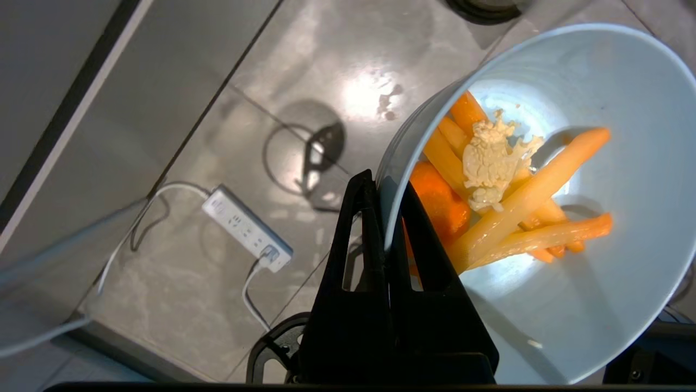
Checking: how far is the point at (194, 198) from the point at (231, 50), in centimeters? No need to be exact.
Estimated: 34 cm.
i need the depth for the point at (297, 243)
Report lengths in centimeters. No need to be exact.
Maybe 78 cm.
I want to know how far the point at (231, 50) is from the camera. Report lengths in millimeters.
521 mm, roughly.
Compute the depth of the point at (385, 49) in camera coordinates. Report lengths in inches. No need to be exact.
It's 27 in away.
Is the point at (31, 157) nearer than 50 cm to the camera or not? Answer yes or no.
yes
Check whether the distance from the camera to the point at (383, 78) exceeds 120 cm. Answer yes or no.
no
